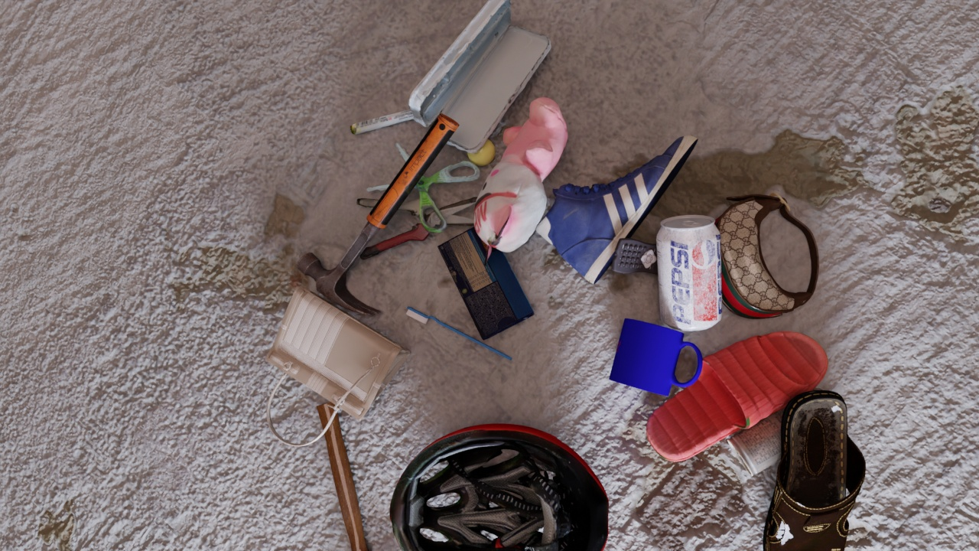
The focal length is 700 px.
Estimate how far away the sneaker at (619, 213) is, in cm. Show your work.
Edge pixels: (694, 136), (587, 281)
True span parallel to the image plane ≈ 24.3 cm
Span in the image = √((694 − 587)² + (281 − 136)²) = 180 px
Distance from the camera = focal length × true span ÷ span in the image = 700 × 24.3 ÷ 180 = 94.5 cm
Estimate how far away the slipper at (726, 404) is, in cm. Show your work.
Edge pixels: (646, 433), (820, 345)
True span parallel to the image plane ≈ 24.9 cm
Span in the image = √((820 − 646)² + (433 − 345)²) = 195 px
Distance from the camera = focal length × true span ÷ span in the image = 700 × 24.9 ÷ 195 = 89.4 cm
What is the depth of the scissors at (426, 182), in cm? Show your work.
Edge pixels: (367, 190), (479, 170)
True span parallel to the image plane ≈ 16.3 cm
Span in the image = √((479 − 367)² + (190 − 170)²) = 114 px
Distance from the camera = focal length × true span ÷ span in the image = 700 × 16.3 ÷ 114 = 100.1 cm
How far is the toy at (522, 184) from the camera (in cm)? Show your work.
Edge pixels: (551, 99), (490, 249)
True span parallel to the image plane ≈ 21.6 cm
Span in the image = √((551 − 490)² + (249 − 99)²) = 162 px
Distance from the camera = focal length × true span ÷ span in the image = 700 × 21.6 ÷ 162 = 93.3 cm
